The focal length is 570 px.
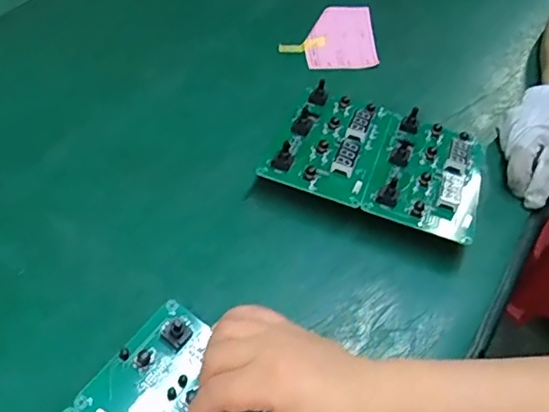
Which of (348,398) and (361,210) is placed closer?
(348,398)

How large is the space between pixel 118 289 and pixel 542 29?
2.013ft

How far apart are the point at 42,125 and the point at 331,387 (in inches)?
16.67

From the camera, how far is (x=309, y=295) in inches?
19.37

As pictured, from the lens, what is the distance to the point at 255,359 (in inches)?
12.35

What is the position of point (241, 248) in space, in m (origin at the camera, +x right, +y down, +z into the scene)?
(-0.030, 0.038, 0.510)

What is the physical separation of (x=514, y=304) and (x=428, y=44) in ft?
2.572

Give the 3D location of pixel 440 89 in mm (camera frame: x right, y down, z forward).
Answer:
(204, -143, 693)

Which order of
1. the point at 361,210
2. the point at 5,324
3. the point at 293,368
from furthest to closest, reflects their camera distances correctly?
the point at 361,210
the point at 5,324
the point at 293,368

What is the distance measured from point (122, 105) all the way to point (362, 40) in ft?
0.979

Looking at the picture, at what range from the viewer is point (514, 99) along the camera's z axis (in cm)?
65.6

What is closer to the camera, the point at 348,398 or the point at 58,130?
the point at 348,398

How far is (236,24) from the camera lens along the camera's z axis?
76.1cm

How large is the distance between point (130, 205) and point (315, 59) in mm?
297

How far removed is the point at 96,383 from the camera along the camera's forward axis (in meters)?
0.390

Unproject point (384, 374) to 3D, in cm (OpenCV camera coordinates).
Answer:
(6.3, 9.7, 32.6)

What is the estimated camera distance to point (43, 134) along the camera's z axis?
570 millimetres

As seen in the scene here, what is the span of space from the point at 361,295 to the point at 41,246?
10.99 inches

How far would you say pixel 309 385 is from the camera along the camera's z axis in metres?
0.302

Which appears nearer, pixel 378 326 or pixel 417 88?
pixel 378 326

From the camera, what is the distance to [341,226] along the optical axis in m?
0.512

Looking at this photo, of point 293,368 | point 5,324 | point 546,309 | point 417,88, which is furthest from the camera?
point 546,309

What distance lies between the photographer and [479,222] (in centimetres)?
52.9
